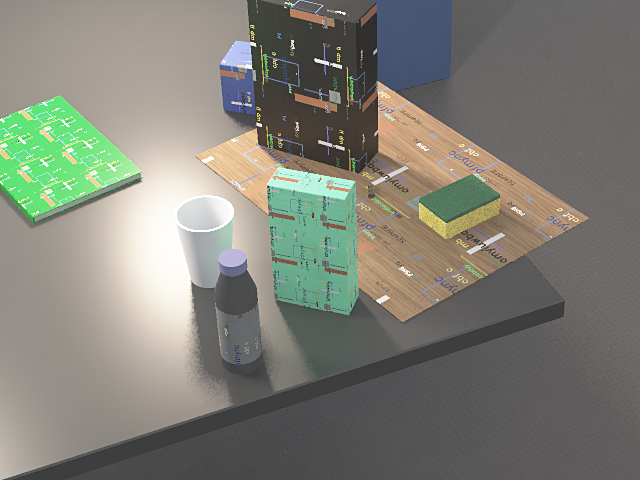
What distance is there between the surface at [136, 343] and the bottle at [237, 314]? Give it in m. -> 0.16 m
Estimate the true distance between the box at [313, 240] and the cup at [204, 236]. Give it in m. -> 0.13 m
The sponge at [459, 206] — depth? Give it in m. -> 1.76 m
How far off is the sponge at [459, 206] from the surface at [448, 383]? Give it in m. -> 0.84 m
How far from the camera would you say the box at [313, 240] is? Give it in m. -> 1.60 m
